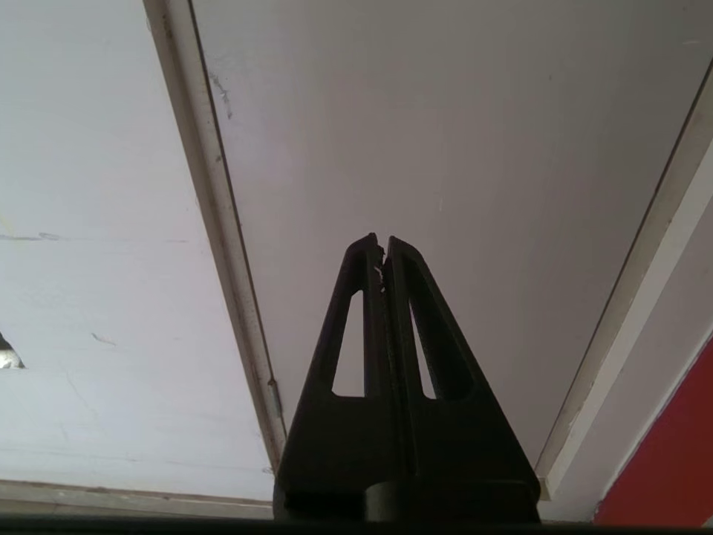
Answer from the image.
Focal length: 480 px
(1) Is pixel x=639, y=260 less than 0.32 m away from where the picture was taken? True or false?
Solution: false
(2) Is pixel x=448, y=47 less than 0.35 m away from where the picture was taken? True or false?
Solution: false
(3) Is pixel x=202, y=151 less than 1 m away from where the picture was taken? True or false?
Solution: true
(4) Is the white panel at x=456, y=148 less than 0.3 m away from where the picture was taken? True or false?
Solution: false
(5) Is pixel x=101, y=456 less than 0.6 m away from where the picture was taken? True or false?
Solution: false
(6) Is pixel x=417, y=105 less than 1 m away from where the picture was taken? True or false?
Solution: true
